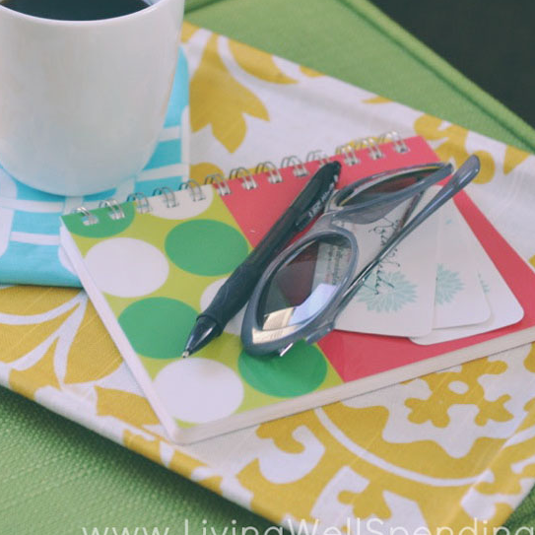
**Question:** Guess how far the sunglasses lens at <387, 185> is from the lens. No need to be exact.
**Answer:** 61 centimeters

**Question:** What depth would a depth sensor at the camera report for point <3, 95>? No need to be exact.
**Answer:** 58 centimeters

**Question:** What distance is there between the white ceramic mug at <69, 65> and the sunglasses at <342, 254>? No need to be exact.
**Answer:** 12 centimeters

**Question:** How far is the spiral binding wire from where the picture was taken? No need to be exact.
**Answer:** 62 centimeters

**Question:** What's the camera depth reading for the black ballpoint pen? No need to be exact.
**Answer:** 58 centimeters

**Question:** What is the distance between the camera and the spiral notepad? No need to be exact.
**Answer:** 59 centimeters

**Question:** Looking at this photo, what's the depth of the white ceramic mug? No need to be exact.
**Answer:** 56 centimeters

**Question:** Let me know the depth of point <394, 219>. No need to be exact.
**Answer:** 60 centimeters

